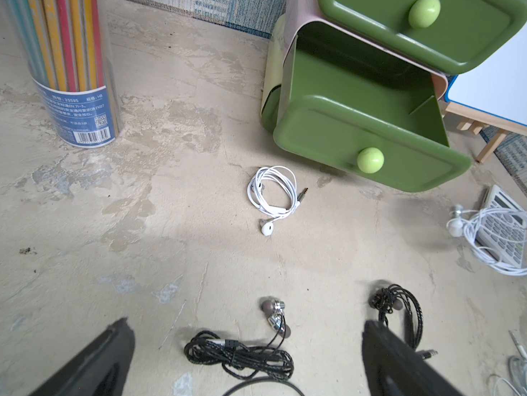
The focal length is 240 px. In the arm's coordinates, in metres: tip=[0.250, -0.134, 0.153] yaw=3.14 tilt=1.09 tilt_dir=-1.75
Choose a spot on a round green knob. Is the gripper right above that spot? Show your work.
Round green knob: at (370, 158)
Where the gripper would land: (200, 352)
Error right in the picture ≈ 0.129 m
Error up in the picture ≈ 0.145 m
Picture right, in the arm's axes = (cos(yaw), sin(yaw)) = (cos(3.14), sin(3.14)) = (-1.000, 0.002)
Picture up, in the arm's axes = (-sin(yaw), cos(yaw)) = (-0.002, -1.000)
Move = error right × picture right + error up × picture up = 0.129 × (-1.000, 0.002) + 0.145 × (-0.002, -1.000) = (-0.129, -0.145) m
Goal = tip + move = (0.250, -0.134) + (-0.129, -0.145) = (0.121, -0.279) m
Length of the move = √((-0.129)² + (-0.145)²) = 0.194 m
Lined up (within 0.02 m)? 0.194 ≥ 0.02, so no
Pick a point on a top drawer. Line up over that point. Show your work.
Top drawer: at (482, 15)
Where the gripper would land: (200, 352)
Error right in the picture ≈ 0.193 m
Error up in the picture ≈ 0.231 m
Picture right, in the arm's axes = (cos(yaw), sin(yaw)) = (cos(3.14), sin(3.14)) = (-1.000, 0.002)
Picture up, in the arm's axes = (-sin(yaw), cos(yaw)) = (-0.002, -1.000)
Move = error right × picture right + error up × picture up = 0.193 × (-1.000, 0.002) + 0.231 × (-0.002, -1.000) = (-0.193, -0.231) m
Goal = tip + move = (0.250, -0.134) + (-0.193, -0.231) = (0.057, -0.365) m
Length of the move = √((-0.193)² + (-0.231)²) = 0.301 m
Lined up before moving (within 0.02 m)? 0.301 ≥ 0.02, so no
